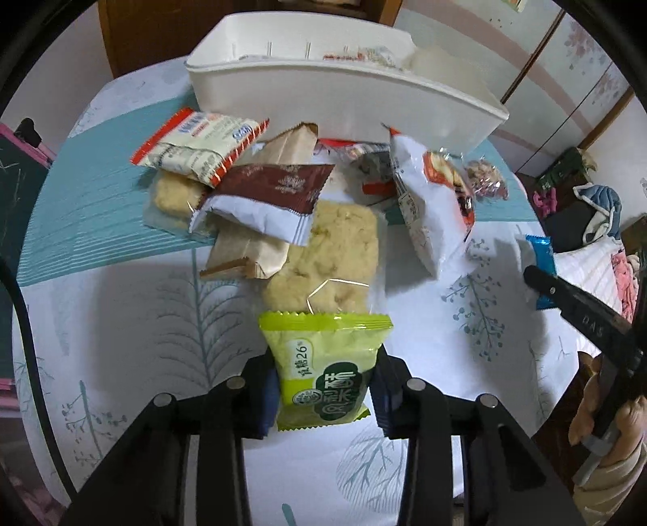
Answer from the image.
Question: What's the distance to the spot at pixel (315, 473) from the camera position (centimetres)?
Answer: It's 11.0 cm away.

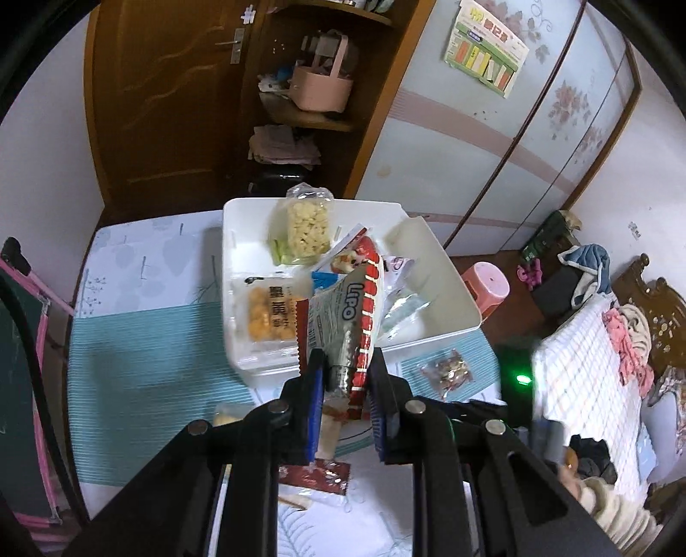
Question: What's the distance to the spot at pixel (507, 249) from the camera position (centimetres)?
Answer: It's 194.5 cm away.

